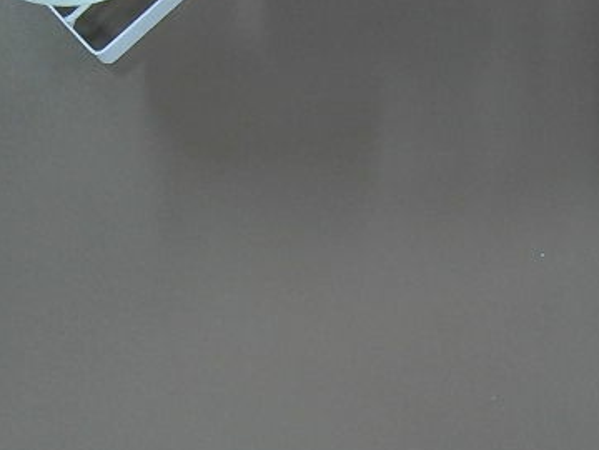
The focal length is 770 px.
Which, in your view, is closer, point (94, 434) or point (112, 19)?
point (94, 434)

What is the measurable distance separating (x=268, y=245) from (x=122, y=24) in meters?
0.14

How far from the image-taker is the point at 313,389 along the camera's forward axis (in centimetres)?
37.1

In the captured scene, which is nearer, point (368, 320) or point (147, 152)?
point (368, 320)

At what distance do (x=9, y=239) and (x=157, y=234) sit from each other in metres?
0.07

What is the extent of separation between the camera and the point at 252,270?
383 millimetres

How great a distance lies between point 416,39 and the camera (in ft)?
1.28

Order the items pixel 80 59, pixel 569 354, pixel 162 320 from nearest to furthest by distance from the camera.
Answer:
pixel 569 354
pixel 162 320
pixel 80 59

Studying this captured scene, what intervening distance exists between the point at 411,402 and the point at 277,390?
0.213ft

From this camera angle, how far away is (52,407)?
385 mm

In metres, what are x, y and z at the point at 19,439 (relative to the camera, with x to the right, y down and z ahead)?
(-0.134, 0.103, 0.384)

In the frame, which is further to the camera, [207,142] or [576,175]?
[207,142]

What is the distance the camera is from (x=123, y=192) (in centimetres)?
39.7

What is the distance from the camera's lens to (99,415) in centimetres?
38.1

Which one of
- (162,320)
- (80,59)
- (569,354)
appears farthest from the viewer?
(80,59)

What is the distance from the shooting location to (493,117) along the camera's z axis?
1.248ft

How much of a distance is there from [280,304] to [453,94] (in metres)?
0.14

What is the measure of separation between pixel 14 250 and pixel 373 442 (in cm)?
20.0

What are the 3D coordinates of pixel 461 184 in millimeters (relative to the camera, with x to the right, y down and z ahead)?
(80, -20, 377)

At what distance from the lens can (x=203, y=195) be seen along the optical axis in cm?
39.2

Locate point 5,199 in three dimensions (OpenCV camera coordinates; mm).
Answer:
(-145, -12, 403)

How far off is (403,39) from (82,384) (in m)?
0.23

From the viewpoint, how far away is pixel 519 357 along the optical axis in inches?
14.21
